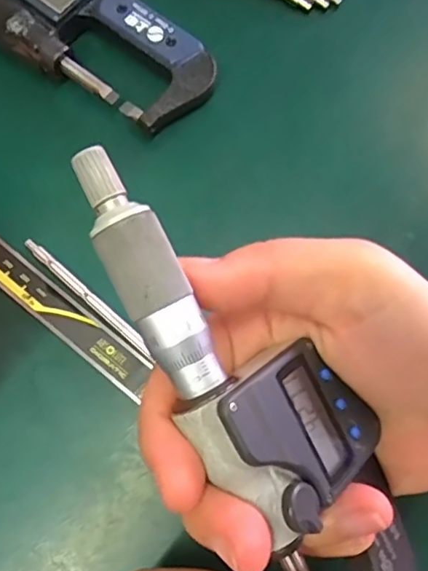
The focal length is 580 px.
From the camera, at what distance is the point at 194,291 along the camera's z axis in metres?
0.155

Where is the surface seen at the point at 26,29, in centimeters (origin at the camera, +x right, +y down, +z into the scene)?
(-8.7, -11.8, 27.4)

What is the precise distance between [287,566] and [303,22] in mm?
257

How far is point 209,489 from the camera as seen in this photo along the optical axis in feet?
0.483

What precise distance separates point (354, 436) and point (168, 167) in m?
0.167

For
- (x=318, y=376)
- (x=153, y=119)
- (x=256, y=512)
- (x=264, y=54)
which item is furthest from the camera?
(x=264, y=54)

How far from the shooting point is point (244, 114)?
294 mm

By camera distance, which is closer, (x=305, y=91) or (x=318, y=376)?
(x=318, y=376)

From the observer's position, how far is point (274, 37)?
0.301 m

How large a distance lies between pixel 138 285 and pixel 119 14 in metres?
0.191

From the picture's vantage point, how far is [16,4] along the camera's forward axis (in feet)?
0.909

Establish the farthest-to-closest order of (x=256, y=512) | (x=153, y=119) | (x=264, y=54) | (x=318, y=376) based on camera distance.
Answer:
(x=264, y=54) > (x=153, y=119) > (x=318, y=376) > (x=256, y=512)

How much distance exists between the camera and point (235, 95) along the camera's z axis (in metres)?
0.295

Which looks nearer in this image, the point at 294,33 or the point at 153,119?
the point at 153,119

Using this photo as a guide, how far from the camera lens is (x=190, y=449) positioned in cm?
14.5

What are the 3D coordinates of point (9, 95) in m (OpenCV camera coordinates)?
(-0.100, -0.092, 0.289)

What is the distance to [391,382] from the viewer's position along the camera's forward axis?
160mm

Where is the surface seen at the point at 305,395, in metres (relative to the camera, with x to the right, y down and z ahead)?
(0.026, 0.031, 0.161)

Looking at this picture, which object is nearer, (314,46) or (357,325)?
(357,325)

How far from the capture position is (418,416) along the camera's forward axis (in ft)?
0.543

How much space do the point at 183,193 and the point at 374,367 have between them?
15.0 cm

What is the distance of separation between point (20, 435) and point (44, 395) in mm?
19
